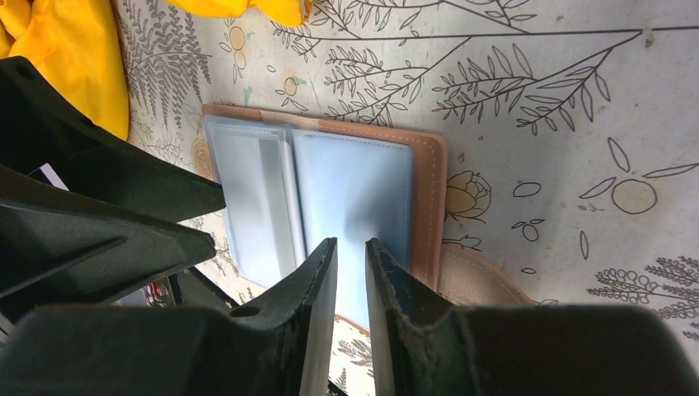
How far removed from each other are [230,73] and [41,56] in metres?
0.287

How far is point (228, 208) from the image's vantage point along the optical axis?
206 mm

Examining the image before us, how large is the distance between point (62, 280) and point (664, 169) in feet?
0.707

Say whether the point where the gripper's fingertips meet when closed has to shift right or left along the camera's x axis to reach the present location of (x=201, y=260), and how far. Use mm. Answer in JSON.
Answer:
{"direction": "left", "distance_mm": 69}

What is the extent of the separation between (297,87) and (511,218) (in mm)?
103

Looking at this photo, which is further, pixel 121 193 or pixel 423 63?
pixel 121 193

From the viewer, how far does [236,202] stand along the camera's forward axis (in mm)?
200

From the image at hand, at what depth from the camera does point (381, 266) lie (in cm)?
10.9

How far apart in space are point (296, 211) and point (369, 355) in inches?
3.41

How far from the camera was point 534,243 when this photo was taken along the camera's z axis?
4.33 inches

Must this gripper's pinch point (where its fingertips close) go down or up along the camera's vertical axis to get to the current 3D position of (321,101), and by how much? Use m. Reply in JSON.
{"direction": "up", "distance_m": 0.061}

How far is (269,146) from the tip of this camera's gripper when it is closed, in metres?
0.061

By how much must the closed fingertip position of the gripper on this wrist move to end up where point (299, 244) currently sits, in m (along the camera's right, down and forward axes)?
(-0.026, 0.003, 0.031)

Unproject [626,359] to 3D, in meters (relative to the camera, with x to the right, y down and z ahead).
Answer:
(0.023, 0.013, 0.030)

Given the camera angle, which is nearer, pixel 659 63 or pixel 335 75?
pixel 659 63

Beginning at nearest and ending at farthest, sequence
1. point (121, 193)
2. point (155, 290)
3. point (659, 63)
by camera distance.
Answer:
point (659, 63)
point (121, 193)
point (155, 290)

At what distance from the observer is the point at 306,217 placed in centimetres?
17.3

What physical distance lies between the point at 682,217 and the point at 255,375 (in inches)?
3.97

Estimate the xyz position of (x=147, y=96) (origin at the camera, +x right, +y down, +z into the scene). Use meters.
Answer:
(-0.156, -0.081, 0.270)

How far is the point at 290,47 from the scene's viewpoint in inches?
5.99

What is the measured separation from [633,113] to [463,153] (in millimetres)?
45

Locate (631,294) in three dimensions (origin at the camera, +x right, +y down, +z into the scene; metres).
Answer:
(0.077, 0.025, 0.097)

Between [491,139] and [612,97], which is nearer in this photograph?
[612,97]

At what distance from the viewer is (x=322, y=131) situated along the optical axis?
0.498 feet

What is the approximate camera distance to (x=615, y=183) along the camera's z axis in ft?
0.298

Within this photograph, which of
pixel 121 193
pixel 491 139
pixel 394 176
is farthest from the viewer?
pixel 121 193

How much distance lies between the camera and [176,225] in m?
0.156
